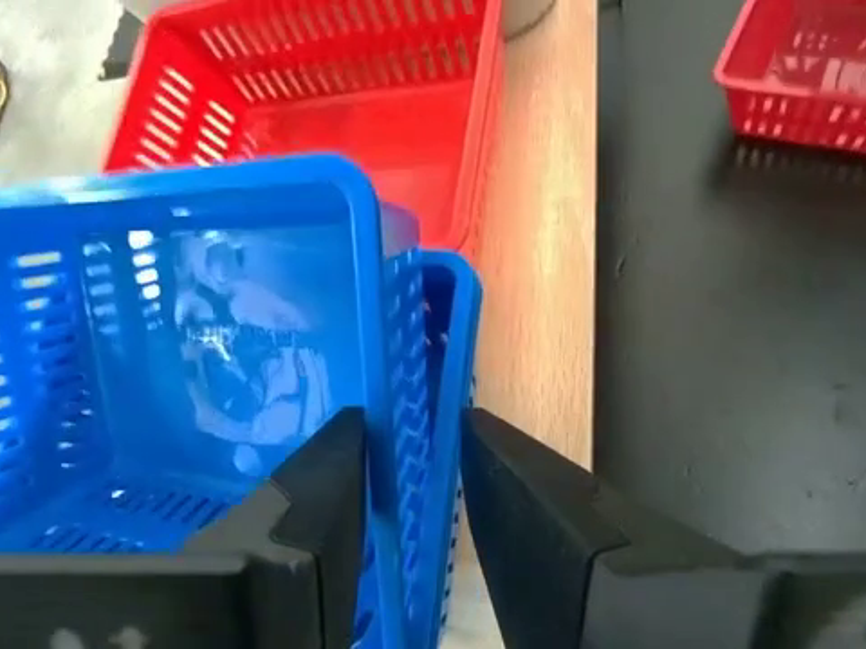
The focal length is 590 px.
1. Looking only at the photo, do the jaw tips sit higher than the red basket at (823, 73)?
no
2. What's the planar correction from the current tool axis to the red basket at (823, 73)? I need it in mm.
right: 236 / up: 79
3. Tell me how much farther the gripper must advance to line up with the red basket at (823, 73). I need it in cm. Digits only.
24.3
